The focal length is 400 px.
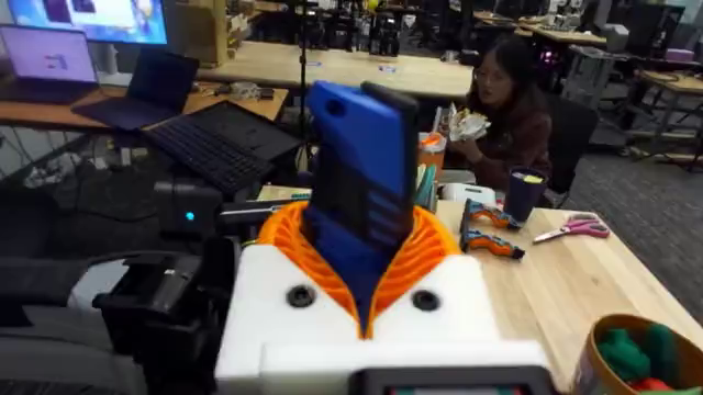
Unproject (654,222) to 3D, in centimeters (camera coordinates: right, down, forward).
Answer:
(191.6, 19.6, 258.5)

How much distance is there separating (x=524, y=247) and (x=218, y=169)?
0.711 metres

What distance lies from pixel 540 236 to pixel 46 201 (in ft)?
5.557

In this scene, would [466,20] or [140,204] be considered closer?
[140,204]

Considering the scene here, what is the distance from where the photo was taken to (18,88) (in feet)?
5.666

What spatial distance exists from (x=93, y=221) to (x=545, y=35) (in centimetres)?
444.5

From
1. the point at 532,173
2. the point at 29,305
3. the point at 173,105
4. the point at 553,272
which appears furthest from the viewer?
the point at 173,105

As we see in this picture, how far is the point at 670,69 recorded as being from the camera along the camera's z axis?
4034 millimetres

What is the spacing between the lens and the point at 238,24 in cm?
309.0

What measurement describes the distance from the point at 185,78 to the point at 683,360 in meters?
1.770

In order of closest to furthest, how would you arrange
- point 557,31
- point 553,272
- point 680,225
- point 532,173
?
point 553,272 → point 532,173 → point 680,225 → point 557,31

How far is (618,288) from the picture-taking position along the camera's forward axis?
0.715 metres

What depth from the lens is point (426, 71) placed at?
2682mm

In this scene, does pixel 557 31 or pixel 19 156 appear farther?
pixel 557 31

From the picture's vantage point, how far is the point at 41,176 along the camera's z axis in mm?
2431

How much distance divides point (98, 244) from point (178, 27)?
1.241m

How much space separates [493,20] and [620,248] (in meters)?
4.883

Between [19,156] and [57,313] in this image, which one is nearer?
[57,313]

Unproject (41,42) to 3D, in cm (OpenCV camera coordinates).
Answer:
(-139.0, -66.2, 177.1)

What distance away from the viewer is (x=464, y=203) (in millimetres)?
925

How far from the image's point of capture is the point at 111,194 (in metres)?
2.393

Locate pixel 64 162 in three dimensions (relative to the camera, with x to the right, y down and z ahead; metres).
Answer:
(-1.883, -0.187, 2.589)

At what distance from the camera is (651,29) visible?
3948mm
